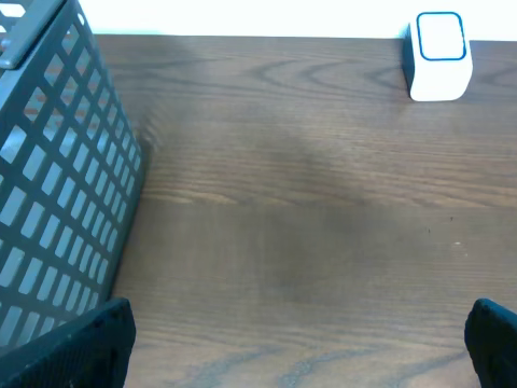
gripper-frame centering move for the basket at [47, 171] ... left: 19.5 centimetres and down: 3.1 centimetres
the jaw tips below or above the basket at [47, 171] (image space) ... below
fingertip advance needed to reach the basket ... 18.0 centimetres
